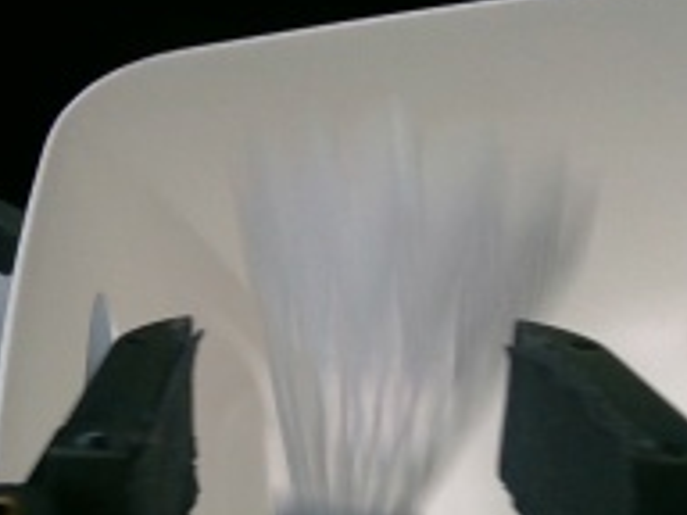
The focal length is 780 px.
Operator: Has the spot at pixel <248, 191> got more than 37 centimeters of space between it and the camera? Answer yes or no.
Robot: no
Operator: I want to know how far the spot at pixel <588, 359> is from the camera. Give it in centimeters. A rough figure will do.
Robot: ~9 centimeters
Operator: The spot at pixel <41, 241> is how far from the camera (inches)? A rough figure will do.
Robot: ~7 inches
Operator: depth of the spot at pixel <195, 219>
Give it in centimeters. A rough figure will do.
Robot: ~25 centimeters
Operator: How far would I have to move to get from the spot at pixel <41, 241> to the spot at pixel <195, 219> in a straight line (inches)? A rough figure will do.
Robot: ~3 inches
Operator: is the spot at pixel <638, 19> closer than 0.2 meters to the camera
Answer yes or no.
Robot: no
